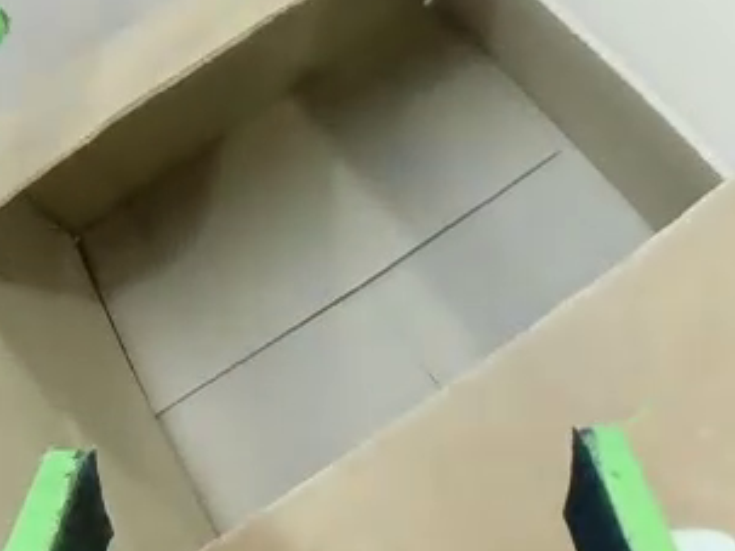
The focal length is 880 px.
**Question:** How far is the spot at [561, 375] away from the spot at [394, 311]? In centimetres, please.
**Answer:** Approximately 18.8 cm.

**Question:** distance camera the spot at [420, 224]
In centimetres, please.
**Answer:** Approximately 43.0 cm.

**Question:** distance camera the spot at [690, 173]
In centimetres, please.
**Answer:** Approximately 32.1 cm.

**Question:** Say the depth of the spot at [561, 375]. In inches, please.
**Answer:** Approximately 9.2 in.

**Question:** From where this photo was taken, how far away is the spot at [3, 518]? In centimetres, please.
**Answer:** Approximately 21.6 cm.

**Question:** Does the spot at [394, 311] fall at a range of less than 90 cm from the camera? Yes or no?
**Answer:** Yes.

